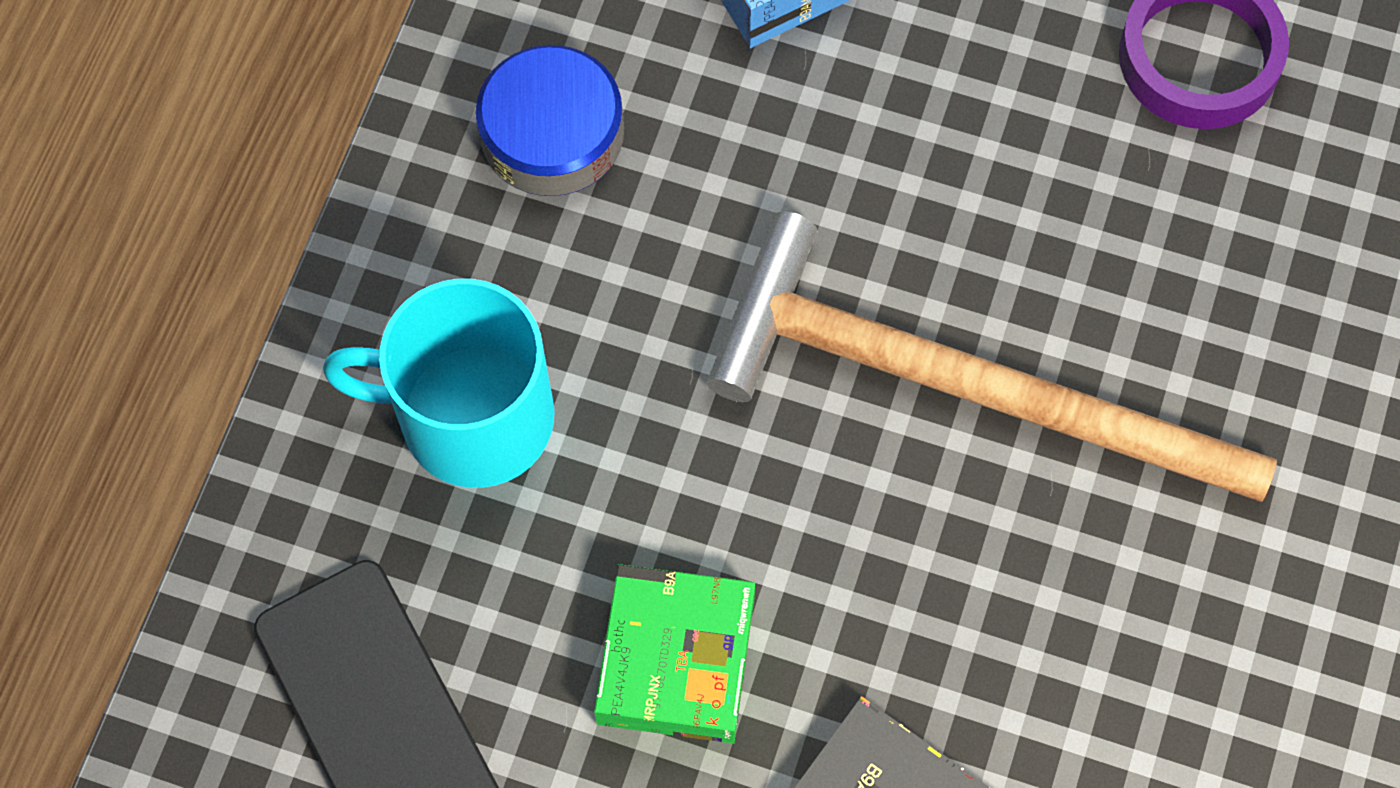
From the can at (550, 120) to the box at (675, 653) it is 32 cm.
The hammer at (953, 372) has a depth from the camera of 136 cm.
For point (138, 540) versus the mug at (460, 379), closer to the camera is the mug at (460, 379).
